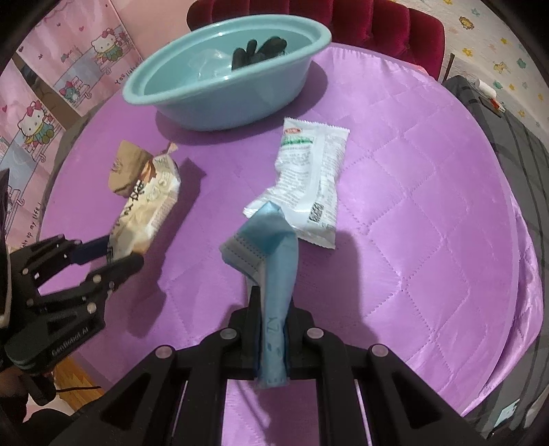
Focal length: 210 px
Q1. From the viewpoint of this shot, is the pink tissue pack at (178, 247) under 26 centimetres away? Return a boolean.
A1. The camera can't see the pink tissue pack from here.

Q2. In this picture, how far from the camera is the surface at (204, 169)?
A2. About 21.7 centimetres.

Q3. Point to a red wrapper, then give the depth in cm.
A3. I can't tell, because I don't see any red wrapper.

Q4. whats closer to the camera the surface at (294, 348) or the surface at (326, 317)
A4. The surface at (294, 348).

